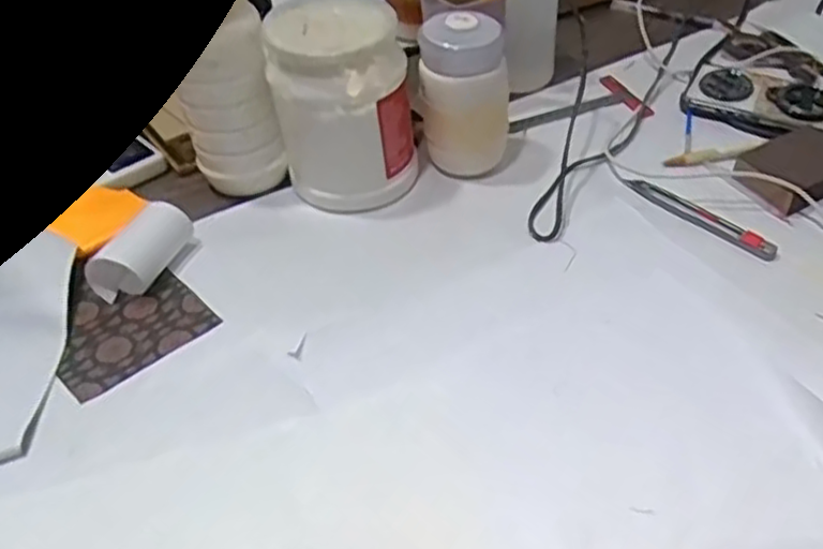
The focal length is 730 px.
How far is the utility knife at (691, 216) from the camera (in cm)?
63.9
